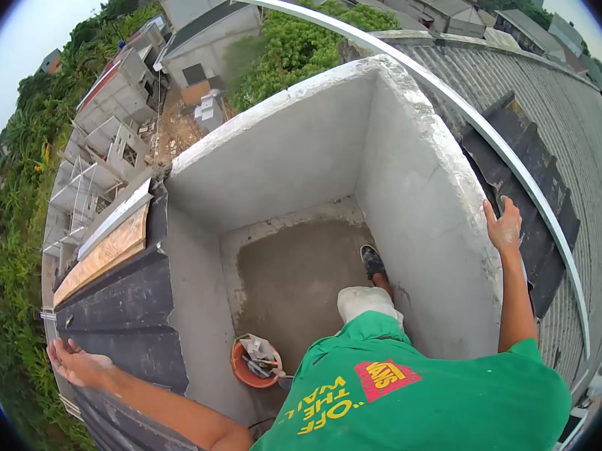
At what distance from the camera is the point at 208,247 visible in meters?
1.271

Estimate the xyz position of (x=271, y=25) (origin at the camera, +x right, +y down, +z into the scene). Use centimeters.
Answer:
(-75.7, -511.1, 420.8)

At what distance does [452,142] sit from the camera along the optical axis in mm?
482

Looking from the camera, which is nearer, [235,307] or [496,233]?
[496,233]

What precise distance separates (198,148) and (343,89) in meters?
0.549

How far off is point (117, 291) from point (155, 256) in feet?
1.364

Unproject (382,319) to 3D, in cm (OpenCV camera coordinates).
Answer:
(18.6, 21.7, 47.9)

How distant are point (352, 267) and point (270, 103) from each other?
3.200ft

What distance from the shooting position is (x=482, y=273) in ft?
1.312

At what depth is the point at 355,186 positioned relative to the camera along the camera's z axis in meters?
1.329

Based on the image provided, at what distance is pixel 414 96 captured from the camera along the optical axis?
53.7 cm

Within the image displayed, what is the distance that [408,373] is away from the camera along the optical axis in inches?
8.47

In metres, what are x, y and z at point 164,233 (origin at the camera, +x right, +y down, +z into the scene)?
(-0.478, 0.030, 0.709)

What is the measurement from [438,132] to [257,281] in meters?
1.217

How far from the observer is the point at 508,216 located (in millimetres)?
319

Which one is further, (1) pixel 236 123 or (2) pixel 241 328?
(2) pixel 241 328

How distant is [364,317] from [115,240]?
1.024m

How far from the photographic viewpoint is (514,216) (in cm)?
31.6

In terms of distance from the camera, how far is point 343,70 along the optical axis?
61.8 cm

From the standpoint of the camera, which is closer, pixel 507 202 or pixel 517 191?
pixel 507 202

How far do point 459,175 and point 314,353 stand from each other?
1.836 ft

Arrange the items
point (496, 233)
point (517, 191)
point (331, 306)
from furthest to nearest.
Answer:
1. point (331, 306)
2. point (517, 191)
3. point (496, 233)

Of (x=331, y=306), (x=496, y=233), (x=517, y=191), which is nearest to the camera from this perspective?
(x=496, y=233)
